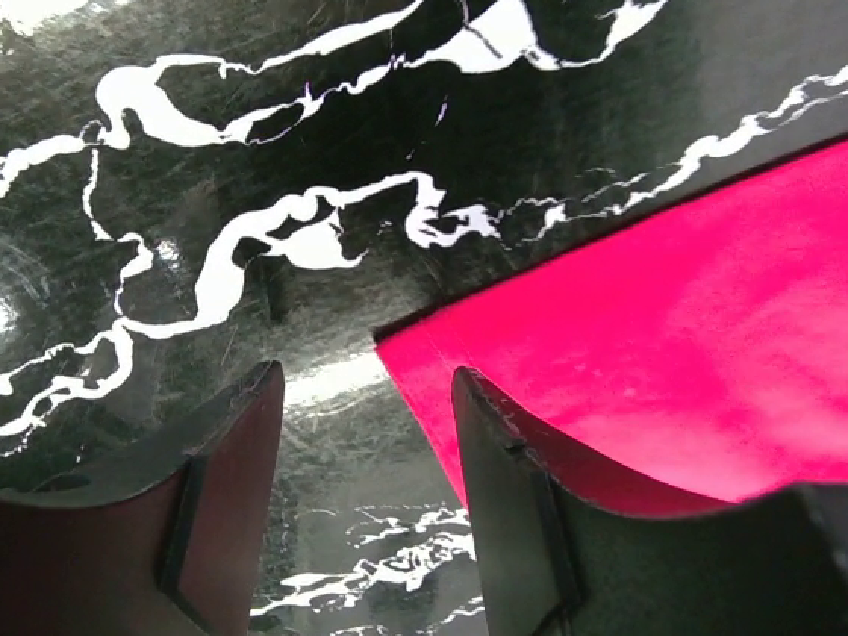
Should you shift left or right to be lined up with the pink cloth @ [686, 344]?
Easy: right.

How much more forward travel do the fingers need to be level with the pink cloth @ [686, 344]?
2.0cm from the fingertips.

